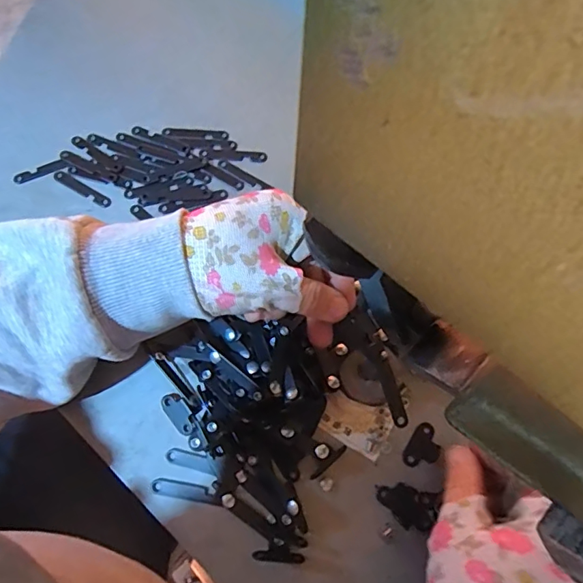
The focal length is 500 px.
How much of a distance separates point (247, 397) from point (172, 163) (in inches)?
7.43

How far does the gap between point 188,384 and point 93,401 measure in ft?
0.209

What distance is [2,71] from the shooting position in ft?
1.329

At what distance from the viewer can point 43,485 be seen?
53.4cm

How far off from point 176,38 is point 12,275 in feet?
0.870

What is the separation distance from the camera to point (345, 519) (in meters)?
0.302

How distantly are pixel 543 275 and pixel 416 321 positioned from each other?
0.133 meters

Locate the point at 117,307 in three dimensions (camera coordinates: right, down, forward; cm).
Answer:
(-9.1, 0.8, 25.7)

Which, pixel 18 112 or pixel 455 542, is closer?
pixel 455 542

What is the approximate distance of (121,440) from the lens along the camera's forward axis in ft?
1.026

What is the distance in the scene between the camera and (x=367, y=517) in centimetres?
30.3

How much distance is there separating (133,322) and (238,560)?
153 millimetres

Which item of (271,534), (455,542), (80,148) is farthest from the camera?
(80,148)

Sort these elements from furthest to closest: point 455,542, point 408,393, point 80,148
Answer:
point 80,148, point 408,393, point 455,542

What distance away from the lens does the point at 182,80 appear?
404mm

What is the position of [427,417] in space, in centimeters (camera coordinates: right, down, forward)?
(8.7, 8.1, 32.4)

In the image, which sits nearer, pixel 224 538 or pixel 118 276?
pixel 118 276

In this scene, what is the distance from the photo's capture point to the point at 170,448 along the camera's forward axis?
0.310 m

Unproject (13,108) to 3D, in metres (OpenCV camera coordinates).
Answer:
(-0.225, -0.148, 0.391)

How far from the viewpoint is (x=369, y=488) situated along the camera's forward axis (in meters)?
0.309

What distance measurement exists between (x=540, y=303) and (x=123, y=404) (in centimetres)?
29.2

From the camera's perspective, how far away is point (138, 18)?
42.2 cm

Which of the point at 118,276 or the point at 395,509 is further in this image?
the point at 395,509
